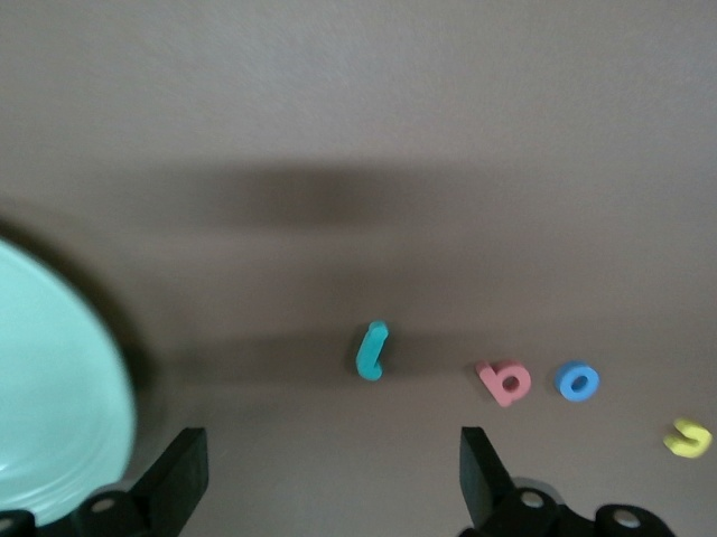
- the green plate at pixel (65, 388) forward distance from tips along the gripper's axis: 2.2 inches
